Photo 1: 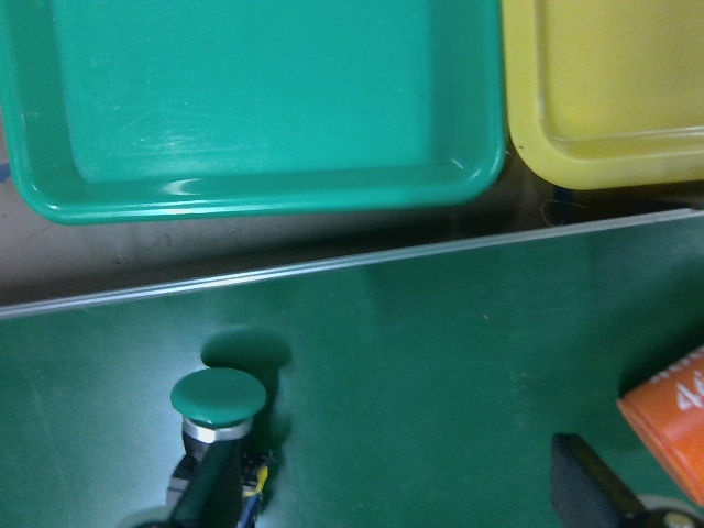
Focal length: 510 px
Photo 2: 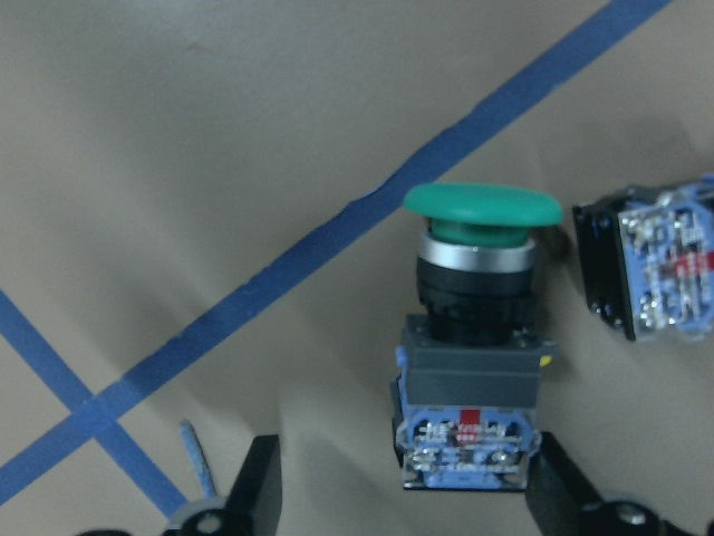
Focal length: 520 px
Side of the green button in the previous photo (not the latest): left.
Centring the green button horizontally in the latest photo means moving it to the left.
